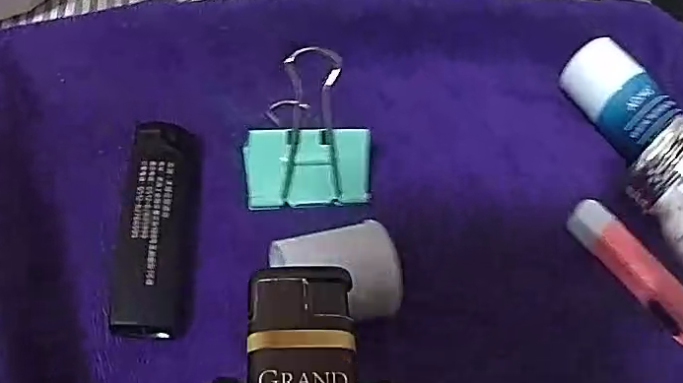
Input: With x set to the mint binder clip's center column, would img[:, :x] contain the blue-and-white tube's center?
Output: No.
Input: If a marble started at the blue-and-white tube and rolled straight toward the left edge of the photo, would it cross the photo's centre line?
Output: Yes.
